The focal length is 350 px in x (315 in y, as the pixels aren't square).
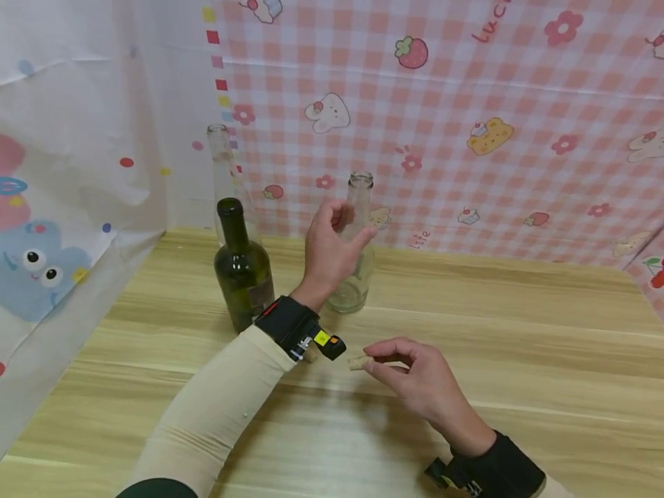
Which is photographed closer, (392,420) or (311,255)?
(311,255)

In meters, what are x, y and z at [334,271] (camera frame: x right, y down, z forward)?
(0.003, 0.031, 0.436)

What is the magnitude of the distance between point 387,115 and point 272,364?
0.43 meters

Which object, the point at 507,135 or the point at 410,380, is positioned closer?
the point at 410,380

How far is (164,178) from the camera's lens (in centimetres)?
66.7

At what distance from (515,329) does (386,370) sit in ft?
1.06

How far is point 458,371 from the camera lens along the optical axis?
56.0cm

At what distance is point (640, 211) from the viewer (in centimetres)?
61.8

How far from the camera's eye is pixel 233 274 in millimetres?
466

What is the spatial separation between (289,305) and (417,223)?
0.38 m

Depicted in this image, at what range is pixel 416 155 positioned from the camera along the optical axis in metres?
0.58

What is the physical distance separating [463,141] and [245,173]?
385 millimetres

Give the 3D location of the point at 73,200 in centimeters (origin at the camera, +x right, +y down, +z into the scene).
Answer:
(-38.1, -8.0, 51.3)

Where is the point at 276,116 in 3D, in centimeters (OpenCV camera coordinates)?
(-8.9, -23.6, 55.5)

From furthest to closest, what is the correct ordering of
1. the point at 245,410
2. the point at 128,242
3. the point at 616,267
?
1. the point at 616,267
2. the point at 128,242
3. the point at 245,410

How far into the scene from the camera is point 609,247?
691mm

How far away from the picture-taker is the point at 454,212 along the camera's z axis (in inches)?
26.40

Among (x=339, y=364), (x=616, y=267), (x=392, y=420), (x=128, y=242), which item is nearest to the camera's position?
(x=392, y=420)

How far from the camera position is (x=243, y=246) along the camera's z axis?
0.45m

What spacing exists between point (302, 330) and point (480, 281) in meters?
0.43

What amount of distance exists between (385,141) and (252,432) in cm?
52.6

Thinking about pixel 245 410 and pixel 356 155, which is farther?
pixel 356 155

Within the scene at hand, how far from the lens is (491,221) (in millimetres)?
677
